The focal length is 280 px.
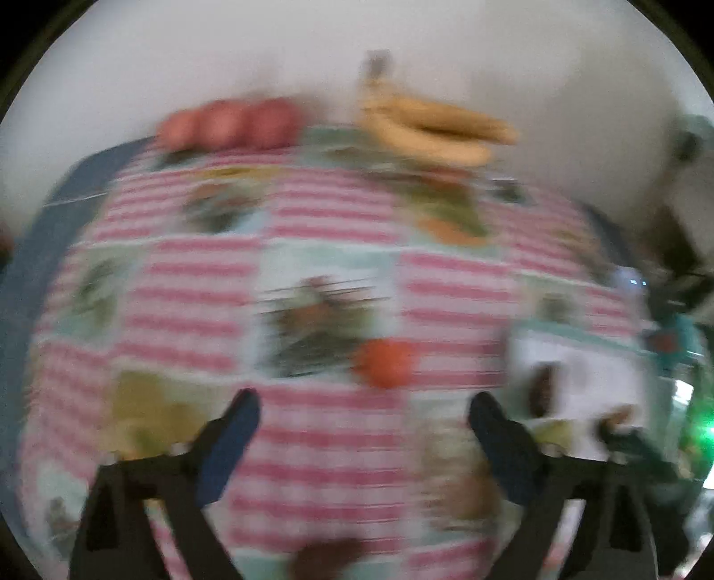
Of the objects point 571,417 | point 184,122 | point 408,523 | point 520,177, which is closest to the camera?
point 408,523

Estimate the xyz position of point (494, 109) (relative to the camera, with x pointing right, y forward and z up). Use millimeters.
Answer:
(203, 297, 314)

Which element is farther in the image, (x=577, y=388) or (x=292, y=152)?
(x=292, y=152)

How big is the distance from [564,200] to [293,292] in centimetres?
48.6

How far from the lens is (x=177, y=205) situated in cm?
23.7

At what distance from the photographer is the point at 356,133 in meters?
0.34

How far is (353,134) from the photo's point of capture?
0.34 m

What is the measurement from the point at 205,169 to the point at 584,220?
61.1 cm

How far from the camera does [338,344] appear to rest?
200mm

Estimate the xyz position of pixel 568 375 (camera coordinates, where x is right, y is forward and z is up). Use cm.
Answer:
(20.7, 21.2, -6.1)

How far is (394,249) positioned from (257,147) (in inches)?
9.33

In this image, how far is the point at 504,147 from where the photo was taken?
1.146 ft

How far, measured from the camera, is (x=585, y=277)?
273 mm

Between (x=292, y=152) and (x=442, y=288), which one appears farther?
(x=292, y=152)

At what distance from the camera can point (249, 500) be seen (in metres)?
0.14

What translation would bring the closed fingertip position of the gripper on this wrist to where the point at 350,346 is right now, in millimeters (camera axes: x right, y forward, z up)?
(-8, 70, 11)

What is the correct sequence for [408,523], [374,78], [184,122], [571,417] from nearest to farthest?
1. [408,523]
2. [571,417]
3. [374,78]
4. [184,122]

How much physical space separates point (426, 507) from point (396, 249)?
0.699 feet

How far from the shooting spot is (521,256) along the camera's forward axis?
0.26 metres

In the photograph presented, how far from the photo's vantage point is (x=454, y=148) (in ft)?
0.80

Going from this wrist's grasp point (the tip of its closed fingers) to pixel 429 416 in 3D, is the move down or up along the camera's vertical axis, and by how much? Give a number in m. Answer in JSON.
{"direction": "down", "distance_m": 0.039}

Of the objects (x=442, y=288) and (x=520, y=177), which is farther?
(x=520, y=177)

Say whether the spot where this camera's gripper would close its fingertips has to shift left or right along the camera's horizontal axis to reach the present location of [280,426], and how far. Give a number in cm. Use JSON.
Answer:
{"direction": "left", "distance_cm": 5.5}

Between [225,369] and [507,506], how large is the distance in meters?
0.22

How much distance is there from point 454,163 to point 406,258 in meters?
0.12

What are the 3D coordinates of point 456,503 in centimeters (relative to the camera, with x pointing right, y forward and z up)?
(6.9, 15.6, -13.8)

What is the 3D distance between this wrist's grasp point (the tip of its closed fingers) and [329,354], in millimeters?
69
